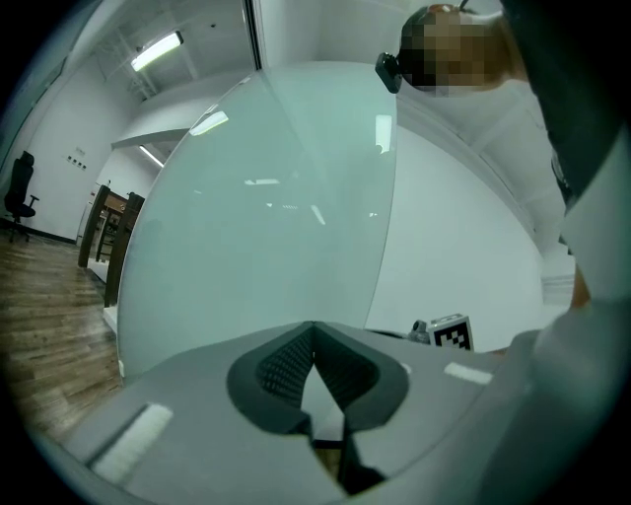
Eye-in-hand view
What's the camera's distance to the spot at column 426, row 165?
That's 72.5 centimetres.
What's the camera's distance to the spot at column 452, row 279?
That's 63.2 centimetres.
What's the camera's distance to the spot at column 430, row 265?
That's 63.2 centimetres.
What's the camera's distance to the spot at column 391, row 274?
That's 62.1 centimetres.
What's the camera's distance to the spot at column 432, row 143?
That's 76.8 centimetres.
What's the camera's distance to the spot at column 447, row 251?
That's 65.1 centimetres.
